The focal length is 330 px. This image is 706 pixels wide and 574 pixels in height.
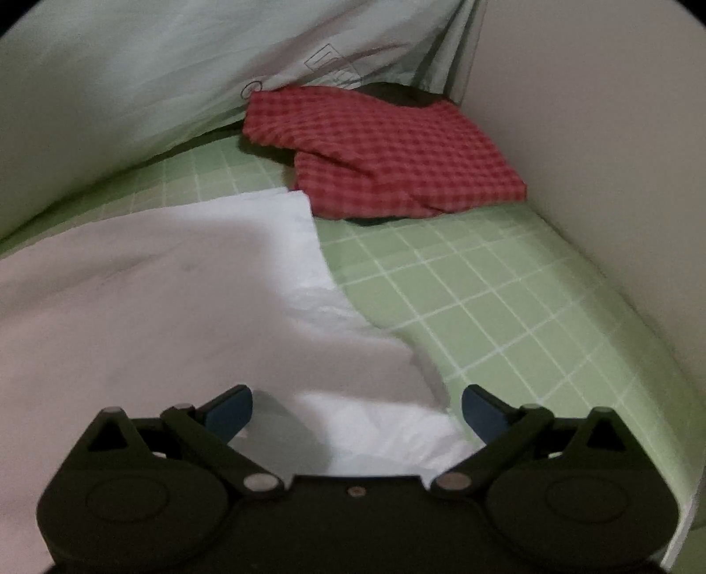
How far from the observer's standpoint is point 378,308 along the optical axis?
23.0 centimetres

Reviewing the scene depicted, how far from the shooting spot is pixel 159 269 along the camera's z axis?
0.221 metres

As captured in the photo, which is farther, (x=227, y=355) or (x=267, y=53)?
(x=267, y=53)

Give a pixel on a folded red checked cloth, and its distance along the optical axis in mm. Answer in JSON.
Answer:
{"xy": [397, 150], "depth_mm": 303}

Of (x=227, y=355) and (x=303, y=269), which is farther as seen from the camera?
(x=303, y=269)

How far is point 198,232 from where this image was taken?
0.250 meters

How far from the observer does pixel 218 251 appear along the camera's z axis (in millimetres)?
240

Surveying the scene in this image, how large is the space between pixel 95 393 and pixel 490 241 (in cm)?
36.2

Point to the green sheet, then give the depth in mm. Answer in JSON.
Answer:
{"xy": [486, 300], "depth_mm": 254}

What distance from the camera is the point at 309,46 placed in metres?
0.288

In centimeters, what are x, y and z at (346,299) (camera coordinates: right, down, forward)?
(-0.8, -0.7, 22.3)

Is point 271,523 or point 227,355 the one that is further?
point 227,355

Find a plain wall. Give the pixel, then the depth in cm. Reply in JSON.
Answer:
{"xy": [596, 133], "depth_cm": 26.7}

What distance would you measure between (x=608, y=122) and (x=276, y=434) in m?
0.441

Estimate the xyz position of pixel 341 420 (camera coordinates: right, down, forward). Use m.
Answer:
(-0.009, 0.057, 0.163)

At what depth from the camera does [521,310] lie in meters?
0.253

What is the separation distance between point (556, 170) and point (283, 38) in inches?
14.23

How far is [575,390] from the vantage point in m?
0.206

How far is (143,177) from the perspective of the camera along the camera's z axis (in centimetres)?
31.8

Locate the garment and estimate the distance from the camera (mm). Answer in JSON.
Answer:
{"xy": [177, 300], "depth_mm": 206}

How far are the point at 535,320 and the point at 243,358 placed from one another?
0.228 metres
